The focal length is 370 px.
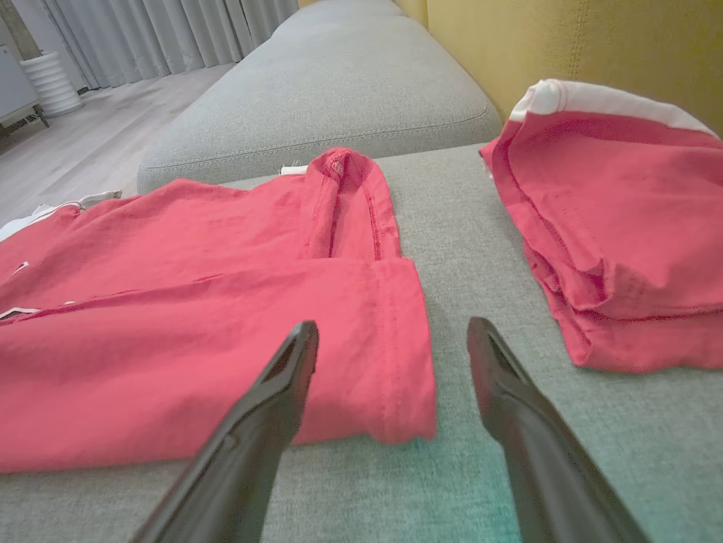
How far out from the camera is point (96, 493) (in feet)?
0.420

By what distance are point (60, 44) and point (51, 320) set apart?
12.792 ft

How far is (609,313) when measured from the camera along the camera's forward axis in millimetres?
136

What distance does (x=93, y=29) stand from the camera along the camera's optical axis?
2.971 meters

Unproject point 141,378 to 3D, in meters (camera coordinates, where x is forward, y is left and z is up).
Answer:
(0.145, 0.085, -0.041)

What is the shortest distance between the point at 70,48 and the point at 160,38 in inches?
27.99

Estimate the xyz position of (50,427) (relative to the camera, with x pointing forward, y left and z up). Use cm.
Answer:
(13.7, 11.5, -5.8)

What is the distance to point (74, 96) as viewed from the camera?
2714 mm

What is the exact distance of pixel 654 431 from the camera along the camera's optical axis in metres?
0.115

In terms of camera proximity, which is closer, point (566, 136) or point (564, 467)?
point (564, 467)

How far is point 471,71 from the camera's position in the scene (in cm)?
72.4

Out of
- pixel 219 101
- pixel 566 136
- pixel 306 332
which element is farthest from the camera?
pixel 219 101

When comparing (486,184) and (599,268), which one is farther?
(486,184)

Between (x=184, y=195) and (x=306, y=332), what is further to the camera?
(x=184, y=195)

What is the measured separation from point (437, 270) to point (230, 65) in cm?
350.4

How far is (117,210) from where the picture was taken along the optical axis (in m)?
0.246

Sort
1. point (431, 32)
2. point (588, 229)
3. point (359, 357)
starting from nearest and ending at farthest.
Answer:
point (359, 357), point (588, 229), point (431, 32)

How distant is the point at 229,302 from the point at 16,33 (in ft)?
11.362

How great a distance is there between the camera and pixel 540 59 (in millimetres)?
447

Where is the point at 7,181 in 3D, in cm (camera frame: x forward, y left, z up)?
(172.6, 156.4, 39.8)

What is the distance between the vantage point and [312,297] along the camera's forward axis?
0.496 feet

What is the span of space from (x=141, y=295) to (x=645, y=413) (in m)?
0.213

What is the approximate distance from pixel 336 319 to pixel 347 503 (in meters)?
0.062
